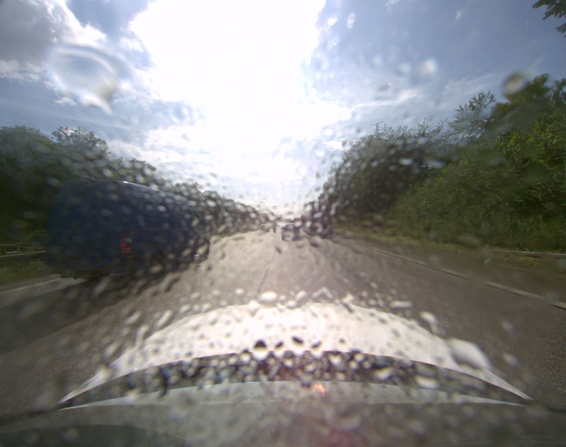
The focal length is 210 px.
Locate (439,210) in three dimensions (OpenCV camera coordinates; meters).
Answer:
(11.41, -0.84, 15.85)

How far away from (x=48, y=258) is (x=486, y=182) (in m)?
19.2

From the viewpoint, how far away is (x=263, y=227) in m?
40.9

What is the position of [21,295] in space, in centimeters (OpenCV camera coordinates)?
(-542, 148, 433)

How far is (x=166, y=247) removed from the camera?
6.49 meters

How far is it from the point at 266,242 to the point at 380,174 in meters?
20.3

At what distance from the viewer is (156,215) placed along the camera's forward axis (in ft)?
20.1

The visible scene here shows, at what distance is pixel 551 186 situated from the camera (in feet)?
31.1

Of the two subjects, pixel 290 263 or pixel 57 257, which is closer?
pixel 57 257

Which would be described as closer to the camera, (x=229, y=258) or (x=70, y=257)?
(x=70, y=257)

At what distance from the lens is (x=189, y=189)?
74414mm

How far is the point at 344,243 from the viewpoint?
16.0 m

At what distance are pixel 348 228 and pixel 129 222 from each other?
3809 centimetres

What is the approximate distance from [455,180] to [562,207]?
6274mm

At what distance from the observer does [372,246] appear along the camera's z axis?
1314 centimetres

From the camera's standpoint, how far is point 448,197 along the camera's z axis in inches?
578

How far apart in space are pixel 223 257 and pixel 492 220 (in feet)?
47.5

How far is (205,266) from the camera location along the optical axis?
7.93 m

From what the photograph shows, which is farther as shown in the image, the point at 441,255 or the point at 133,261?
the point at 441,255

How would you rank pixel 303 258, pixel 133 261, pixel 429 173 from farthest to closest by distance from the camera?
pixel 429 173 → pixel 303 258 → pixel 133 261

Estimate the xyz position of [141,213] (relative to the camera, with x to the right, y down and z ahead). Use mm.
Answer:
(-3784, -233, 5515)

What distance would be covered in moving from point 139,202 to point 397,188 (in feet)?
116

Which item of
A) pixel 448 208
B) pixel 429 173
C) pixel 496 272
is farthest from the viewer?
pixel 429 173
